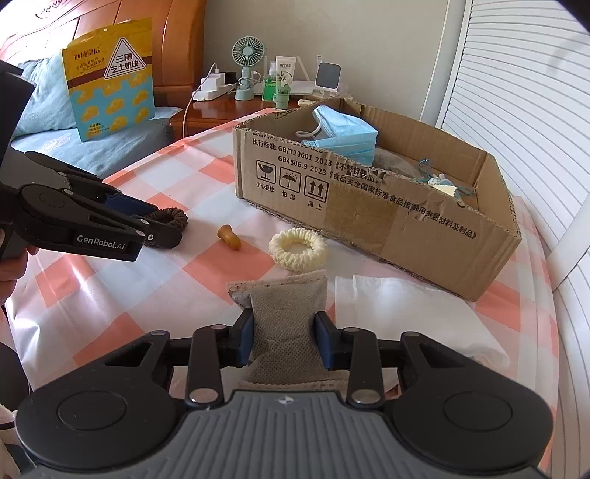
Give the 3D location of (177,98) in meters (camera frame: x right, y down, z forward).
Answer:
(-0.355, -0.505, 0.745)

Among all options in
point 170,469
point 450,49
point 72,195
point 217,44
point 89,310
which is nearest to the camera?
point 170,469

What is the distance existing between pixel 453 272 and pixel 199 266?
0.204 meters

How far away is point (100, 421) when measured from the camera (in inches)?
1.55

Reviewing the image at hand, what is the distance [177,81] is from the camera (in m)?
0.717

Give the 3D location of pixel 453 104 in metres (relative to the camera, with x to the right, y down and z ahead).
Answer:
(0.567, -0.503, 0.699)

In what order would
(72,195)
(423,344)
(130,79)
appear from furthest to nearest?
1. (130,79)
2. (72,195)
3. (423,344)

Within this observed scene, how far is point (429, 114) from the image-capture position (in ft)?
2.719

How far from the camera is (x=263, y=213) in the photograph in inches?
10.44

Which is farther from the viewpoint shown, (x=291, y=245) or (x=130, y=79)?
(x=130, y=79)

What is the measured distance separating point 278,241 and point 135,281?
0.397 feet

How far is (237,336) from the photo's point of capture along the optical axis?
97 millimetres

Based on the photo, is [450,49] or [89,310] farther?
[450,49]

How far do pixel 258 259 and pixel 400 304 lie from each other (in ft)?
0.382

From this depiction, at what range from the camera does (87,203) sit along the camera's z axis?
0.450 feet

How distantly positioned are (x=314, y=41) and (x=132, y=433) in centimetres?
106.3

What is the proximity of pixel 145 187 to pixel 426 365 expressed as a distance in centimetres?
31.9

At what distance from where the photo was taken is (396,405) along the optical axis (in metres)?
0.051

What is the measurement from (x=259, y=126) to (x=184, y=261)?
0.488ft

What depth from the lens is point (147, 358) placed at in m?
0.068

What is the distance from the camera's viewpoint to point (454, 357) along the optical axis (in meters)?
0.070

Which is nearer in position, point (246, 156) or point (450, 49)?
point (246, 156)

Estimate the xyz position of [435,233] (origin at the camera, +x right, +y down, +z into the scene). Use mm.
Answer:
(110, -15, 181)
